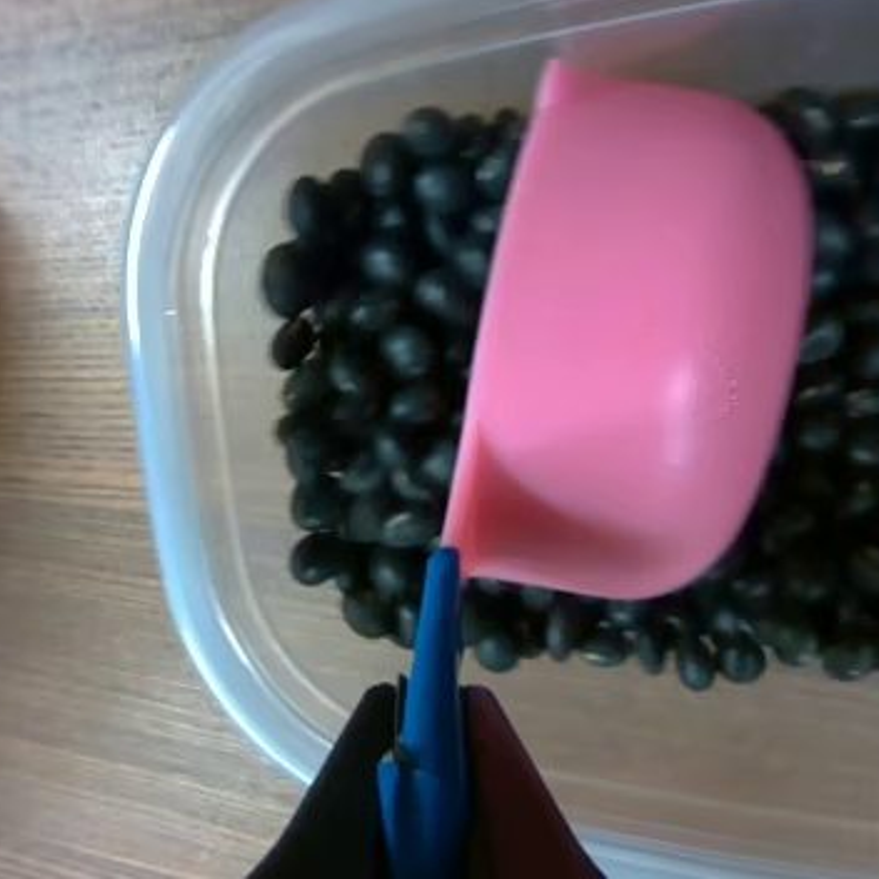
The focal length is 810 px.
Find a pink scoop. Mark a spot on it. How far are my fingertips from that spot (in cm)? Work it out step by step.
Where the fingertips would meet: at (429, 725), depth ~ 9.5 cm
Pink scoop: at (643, 320), depth ~ 10.3 cm
Ahead = object depth - fingertip depth = 10.3 - 9.5 = 0.8 cm
Right of the fingertips ~ 2.7 cm
Down from the fingertips ~ -4.8 cm
Straight-line distance = sqrt(ahead**2 + right**2 + down**2) = sqrt(0.8**2 + 2.7**2 + (-4.8)**2) = 5.6 cm
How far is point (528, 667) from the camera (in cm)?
18.8
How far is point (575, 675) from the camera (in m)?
0.18
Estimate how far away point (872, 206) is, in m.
0.12
